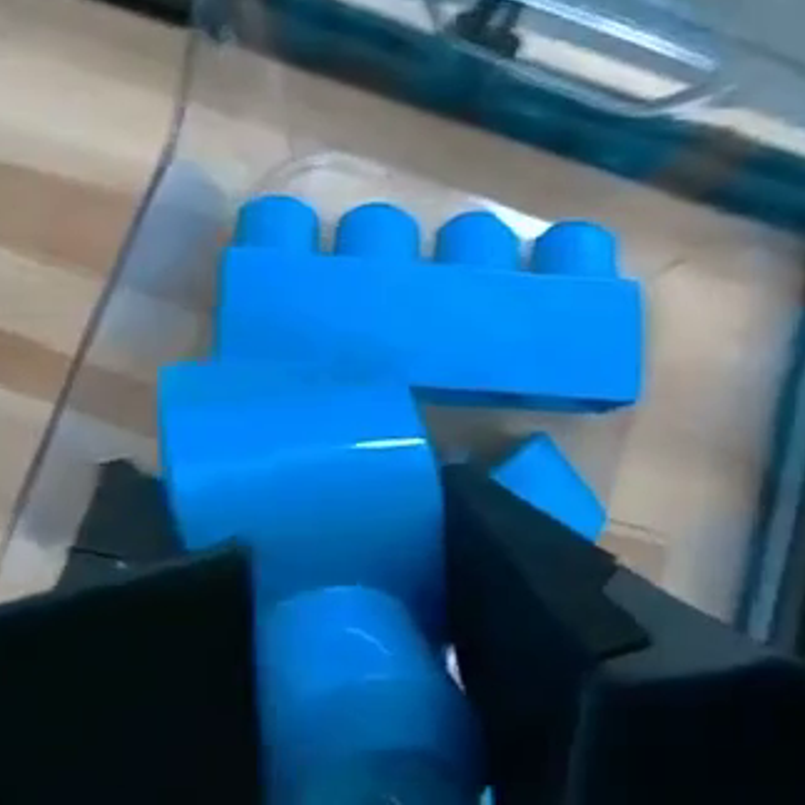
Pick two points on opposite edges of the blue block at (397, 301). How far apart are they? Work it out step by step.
Real size ≈ 13.0 cm
Edges: (221, 286), (643, 322)
Apparent size = √((643 - 221)² + (322 - 286)²) = 424 px
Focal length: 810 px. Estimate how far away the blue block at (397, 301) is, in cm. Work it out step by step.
Depth = focal length × real size / apparent size = 810 × 13.0 / 424 = 24.8 cm
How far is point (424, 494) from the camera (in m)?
0.09
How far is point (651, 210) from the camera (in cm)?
29.2
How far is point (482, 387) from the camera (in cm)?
24.3
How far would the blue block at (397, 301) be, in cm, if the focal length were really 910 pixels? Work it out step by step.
Depth = focal length × real size / apparent size = 910 × 13.0 / 424 = 27.9 cm
